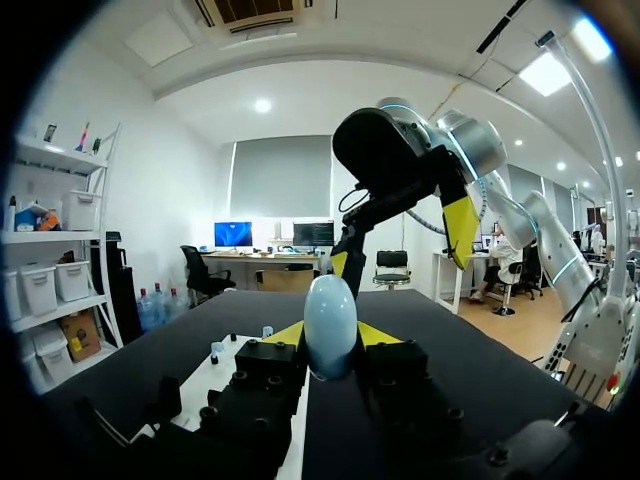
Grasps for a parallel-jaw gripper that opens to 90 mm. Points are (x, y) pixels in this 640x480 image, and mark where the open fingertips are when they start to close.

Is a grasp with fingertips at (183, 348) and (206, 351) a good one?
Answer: No

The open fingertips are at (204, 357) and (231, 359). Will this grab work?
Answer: Yes

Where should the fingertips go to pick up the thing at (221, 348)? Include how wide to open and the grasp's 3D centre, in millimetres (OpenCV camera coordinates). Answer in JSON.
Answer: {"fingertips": [[198, 363], [238, 351]], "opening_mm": 69, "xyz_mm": [-162, 165, 242]}

